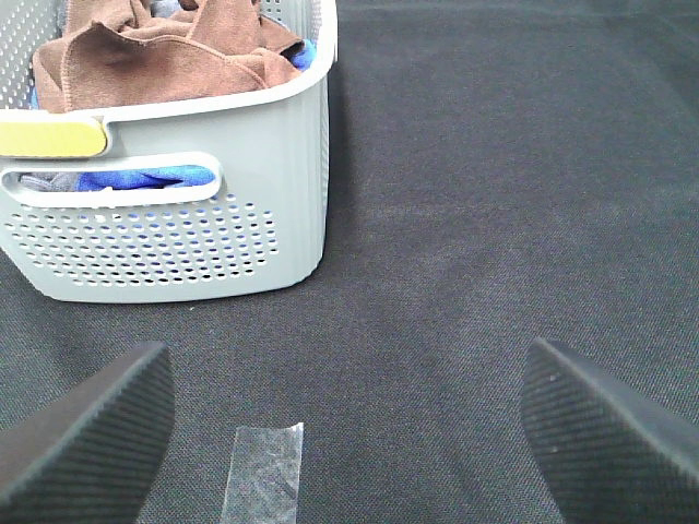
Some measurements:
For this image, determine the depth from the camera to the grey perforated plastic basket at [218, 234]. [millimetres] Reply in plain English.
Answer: In camera coordinates, the grey perforated plastic basket at [218, 234] has a depth of 360 millimetres.
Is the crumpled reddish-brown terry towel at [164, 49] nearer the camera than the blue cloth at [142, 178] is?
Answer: no
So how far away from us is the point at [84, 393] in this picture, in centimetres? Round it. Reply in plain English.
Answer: Along the camera's viewing axis, the point at [84, 393] is 9 centimetres out.
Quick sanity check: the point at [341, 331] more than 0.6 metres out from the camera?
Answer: no
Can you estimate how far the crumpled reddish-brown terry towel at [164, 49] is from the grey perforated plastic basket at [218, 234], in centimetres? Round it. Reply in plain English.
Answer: The direct distance between the grey perforated plastic basket at [218, 234] and the crumpled reddish-brown terry towel at [164, 49] works out to 19 centimetres.
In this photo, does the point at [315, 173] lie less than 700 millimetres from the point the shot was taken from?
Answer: yes
